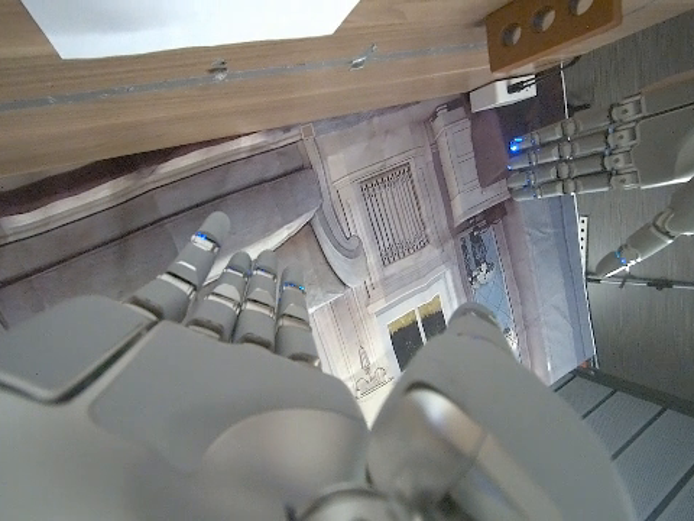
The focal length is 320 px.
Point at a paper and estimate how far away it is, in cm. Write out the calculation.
Location: (193, 22)
Opposite edges: (41, 29), (336, 29)
Span in the image = 336 − 41 = 295 px
Physical span ≈ 21.5 cm
Distance from the camera = focal length × physical span ÷ span in the image = 320 × 21.5 ÷ 295 = 23.3 cm
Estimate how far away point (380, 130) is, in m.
0.70
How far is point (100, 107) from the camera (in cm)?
31.6
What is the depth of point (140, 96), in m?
0.31
